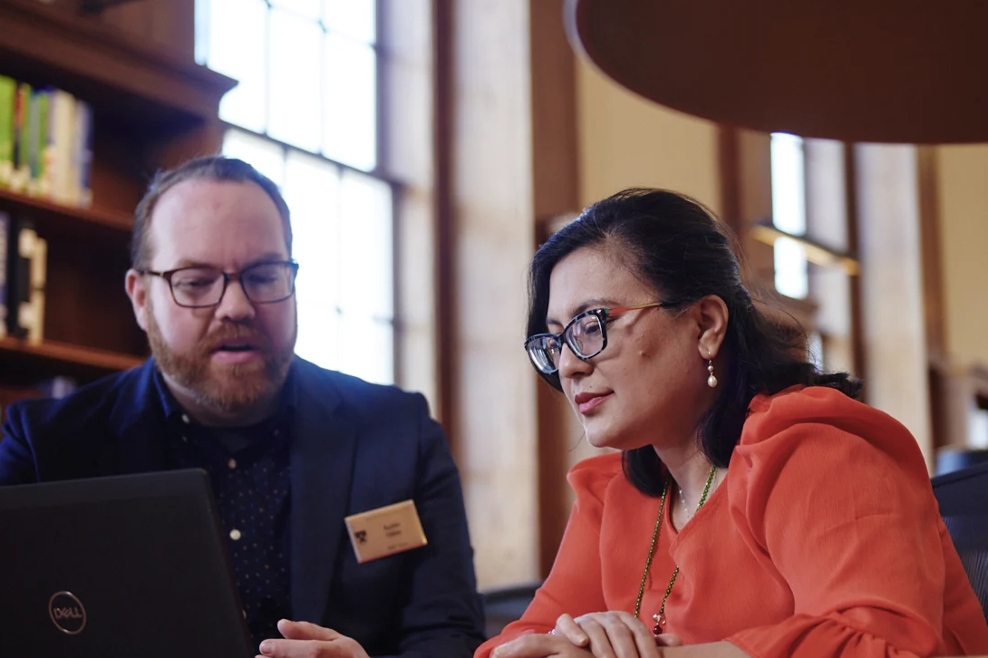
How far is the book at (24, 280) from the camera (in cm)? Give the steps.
Edge pixels: (26, 219), (26, 339)
Real size: about 28.8 cm
Apparent size = 339 - 219 = 120 px
Focal length: about 1430 px
Depth = focal length * real size / apparent size = 1430 * 28.8 / 120 = 343.2 cm
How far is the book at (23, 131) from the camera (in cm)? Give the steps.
Edge pixels: (24, 83), (20, 190)
Real size: about 26.3 cm
Apparent size = sqrt((24 - 20)^2 + (190 - 83)^2) = 107 px
Depth = focal length * real size / apparent size = 1430 * 26.3 / 107 = 351.5 cm
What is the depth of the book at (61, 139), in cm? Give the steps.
Edge pixels: (61, 90), (57, 201)
Real size: about 27.6 cm
Apparent size = sqrt((61 - 57)^2 + (201 - 90)^2) = 111 px
Depth = focal length * real size / apparent size = 1430 * 27.6 / 111 = 355.6 cm
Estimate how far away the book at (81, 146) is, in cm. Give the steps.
Edge pixels: (82, 101), (81, 206)
Real size: about 26.7 cm
Apparent size = sqrt((82 - 81)^2 + (206 - 101)^2) = 105 px
Depth = focal length * real size / apparent size = 1430 * 26.7 / 105 = 363.6 cm
